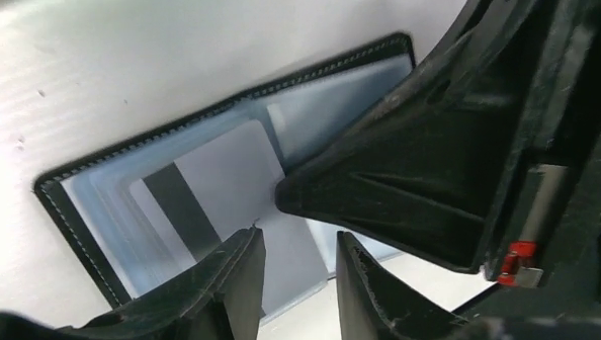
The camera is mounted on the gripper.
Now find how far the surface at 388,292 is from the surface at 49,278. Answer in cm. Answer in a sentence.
The vector from the surface at 49,278 to the surface at 388,292 has a length of 14.0 cm.

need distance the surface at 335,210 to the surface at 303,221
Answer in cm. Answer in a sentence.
The direct distance between the surface at 335,210 and the surface at 303,221 works out to 3.8 cm.

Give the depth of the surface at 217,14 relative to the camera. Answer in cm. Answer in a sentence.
Relative to the camera, the surface at 217,14 sits at a depth of 16.3 cm.

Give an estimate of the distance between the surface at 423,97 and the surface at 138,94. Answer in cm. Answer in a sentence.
Between the surface at 423,97 and the surface at 138,94, the distance is 9.9 cm.

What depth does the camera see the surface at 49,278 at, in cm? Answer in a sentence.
In camera coordinates, the surface at 49,278 has a depth of 16.7 cm.

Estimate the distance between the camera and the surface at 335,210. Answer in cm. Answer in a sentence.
In this image, the depth of the surface at 335,210 is roughly 16.6 cm.

